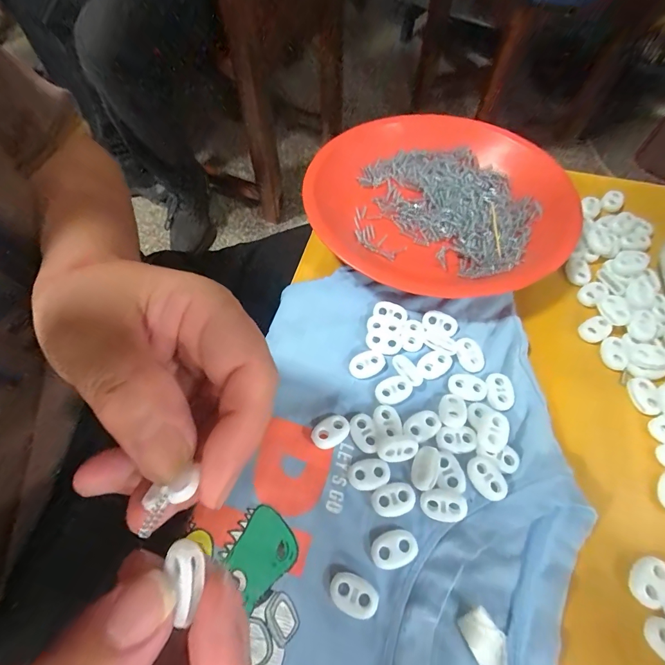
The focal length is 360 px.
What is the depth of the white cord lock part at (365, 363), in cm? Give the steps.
Edges: (349, 364), (385, 364)
True span ~ 2.2 cm
Span in the image = 385 - 349 = 36 px
Distance = focal length * true span / span in the image = 360 * 2.2 / 36 = 22.0 cm
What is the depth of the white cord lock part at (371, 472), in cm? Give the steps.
Edges: (347, 474), (390, 474)
True span ~ 2.2 cm
Span in the image = 390 - 347 = 43 px
Distance = focal length * true span / span in the image = 360 * 2.2 / 43 = 18.4 cm
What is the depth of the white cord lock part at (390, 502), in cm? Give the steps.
Edges: (370, 499), (415, 499)
True span ~ 2.3 cm
Span in the image = 415 - 370 = 45 px
Distance = focal length * true span / span in the image = 360 * 2.3 / 45 = 18.4 cm
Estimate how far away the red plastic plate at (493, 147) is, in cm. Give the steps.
Edges: (303, 206), (581, 206)
True span ~ 21.9 cm
Span in the image = 581 - 303 = 278 px
Distance = focal length * true span / span in the image = 360 * 21.9 / 278 = 28.4 cm
